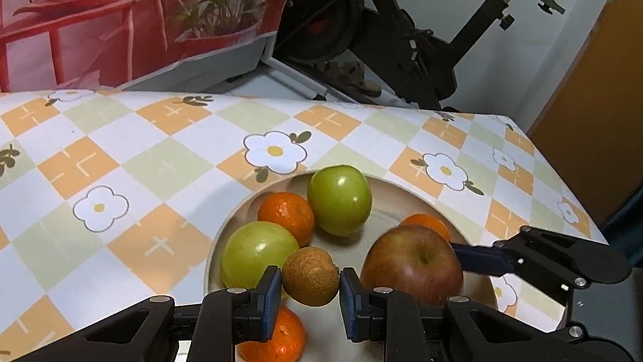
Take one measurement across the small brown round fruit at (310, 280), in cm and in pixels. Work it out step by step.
Actual span ~ 2.6 cm
Opposite edges: (310, 246), (310, 305)
Span in the image = 305 - 246 = 59 px
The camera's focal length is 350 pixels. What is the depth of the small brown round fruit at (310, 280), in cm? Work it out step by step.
Distance = focal length * actual span / span in the image = 350 * 2.6 / 59 = 15.4 cm
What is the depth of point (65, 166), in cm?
23.7
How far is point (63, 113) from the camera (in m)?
0.277
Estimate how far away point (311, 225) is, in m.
0.230
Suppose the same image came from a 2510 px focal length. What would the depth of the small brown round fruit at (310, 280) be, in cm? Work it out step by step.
Distance = focal length * actual span / span in the image = 2510 * 2.6 / 59 = 110.6 cm
